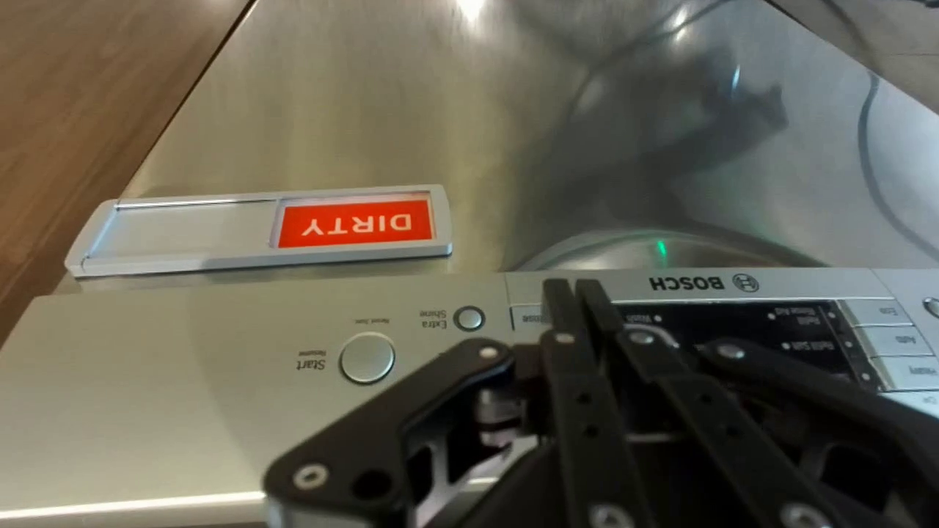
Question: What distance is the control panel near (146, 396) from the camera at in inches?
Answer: 7.7 inches

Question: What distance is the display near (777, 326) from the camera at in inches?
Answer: 9.1 inches

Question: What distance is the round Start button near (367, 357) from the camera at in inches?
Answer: 8.2 inches

